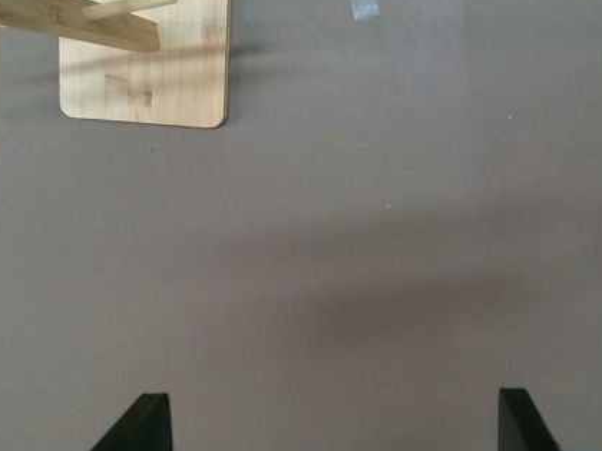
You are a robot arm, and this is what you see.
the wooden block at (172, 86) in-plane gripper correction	left 18 centimeters, up 13 centimeters
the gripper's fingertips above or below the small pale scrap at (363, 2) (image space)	below
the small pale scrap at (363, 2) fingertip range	43 centimeters
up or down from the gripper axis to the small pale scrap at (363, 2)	up
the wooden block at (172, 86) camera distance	53 centimeters
